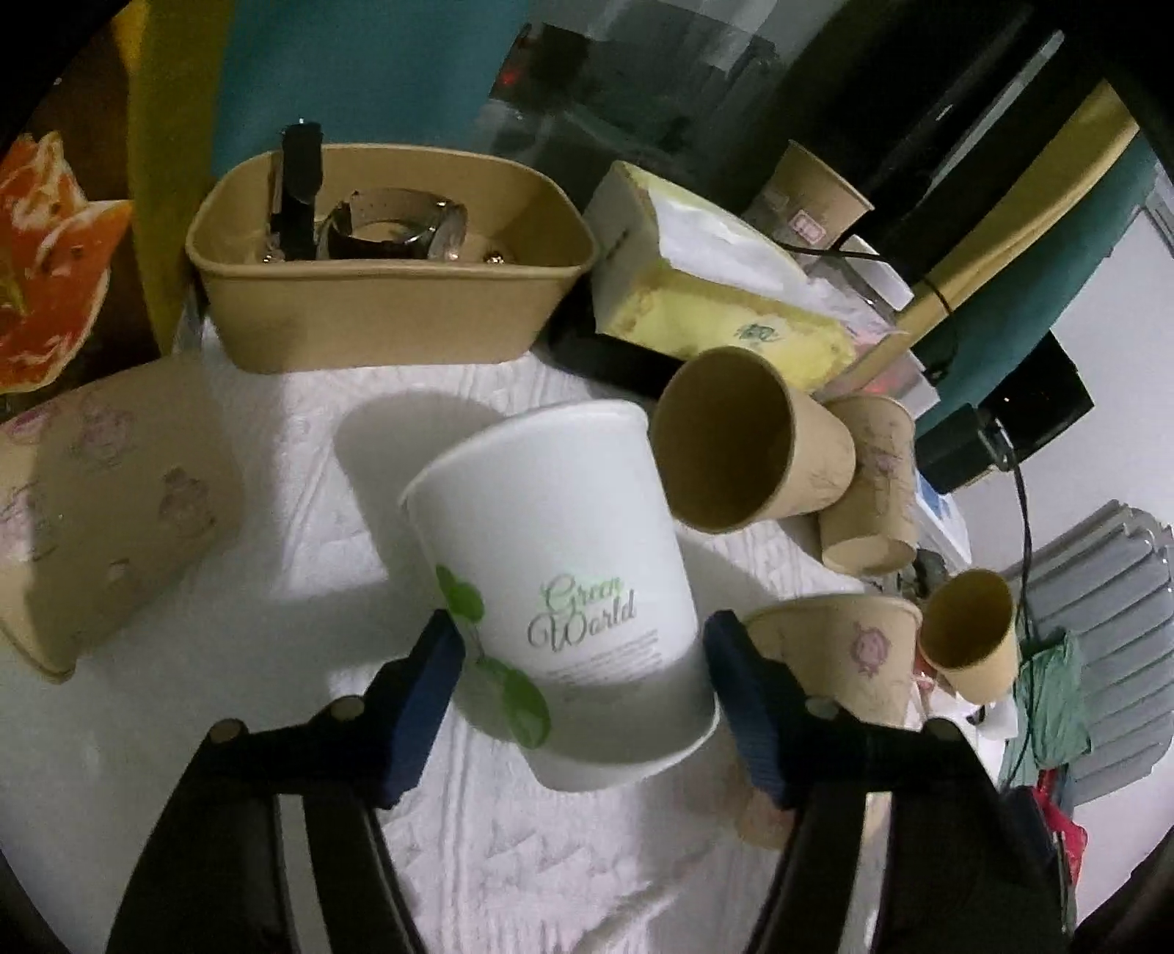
The yellow tissue pack sits 15.7 cm from the camera.
The range from the camera to the white paper cup is 8.9 cm.
The white paper cup is roughly 5.5 cm across.
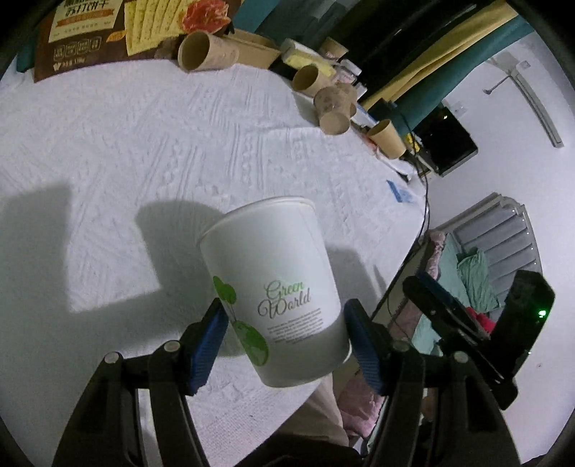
The white paper cup sits 8.6 cm from the camera.
The range from the camera to the desk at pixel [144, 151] is 15.5 cm.
